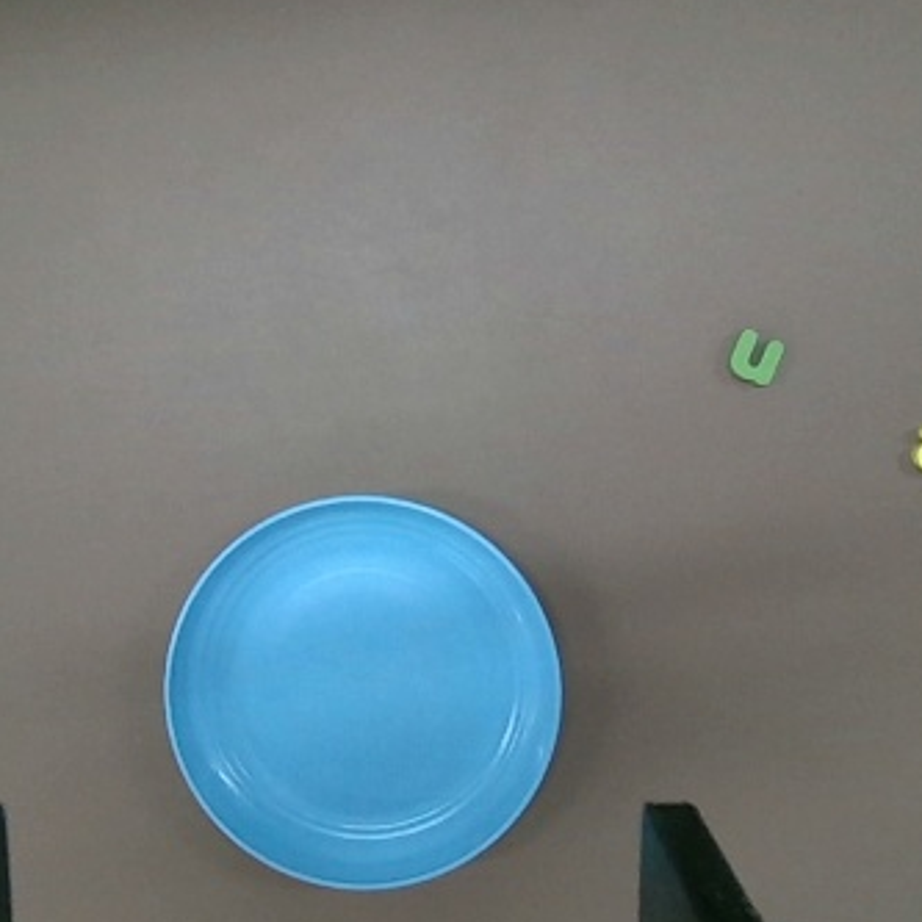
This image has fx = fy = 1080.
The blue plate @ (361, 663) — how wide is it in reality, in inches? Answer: roughly 7.8 inches
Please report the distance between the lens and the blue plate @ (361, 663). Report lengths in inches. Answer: roughly 21.7 inches
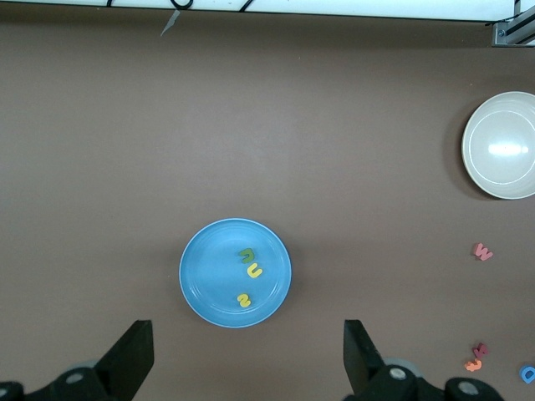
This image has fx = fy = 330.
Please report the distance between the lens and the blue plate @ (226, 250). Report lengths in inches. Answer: roughly 23.2 inches
